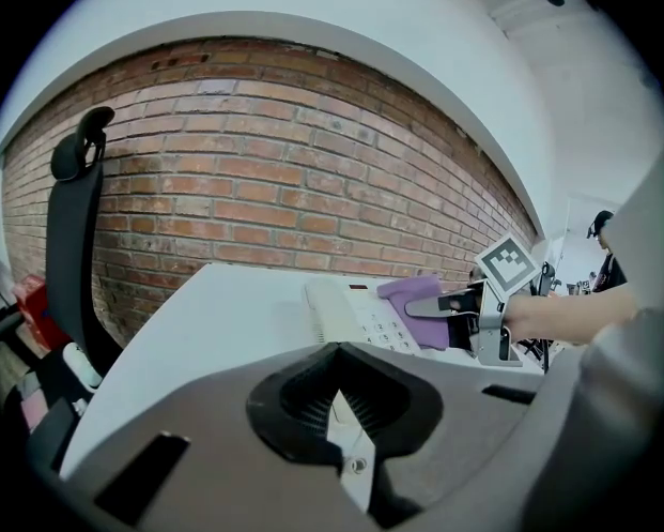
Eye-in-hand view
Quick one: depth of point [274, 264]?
475 mm
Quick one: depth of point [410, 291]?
245 mm
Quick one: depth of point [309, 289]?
248 mm
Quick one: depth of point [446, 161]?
499 mm
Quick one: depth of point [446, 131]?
450 mm
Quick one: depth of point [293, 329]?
269 mm
